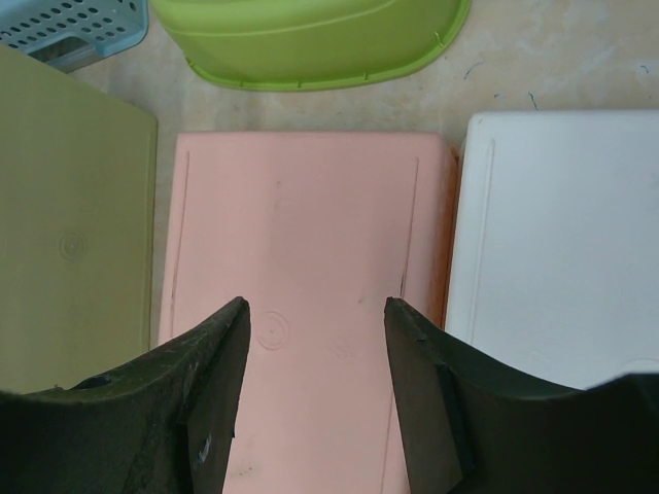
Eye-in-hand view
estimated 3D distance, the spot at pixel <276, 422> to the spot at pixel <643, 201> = 24.0 cm
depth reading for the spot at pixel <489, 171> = 21.7 cm
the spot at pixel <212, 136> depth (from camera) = 28.4 cm
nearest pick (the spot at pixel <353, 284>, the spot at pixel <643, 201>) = The spot at pixel <643, 201>
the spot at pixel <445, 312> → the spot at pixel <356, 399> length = 7.5 cm
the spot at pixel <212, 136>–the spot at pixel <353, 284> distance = 14.5 cm
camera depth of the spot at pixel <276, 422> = 26.2 cm
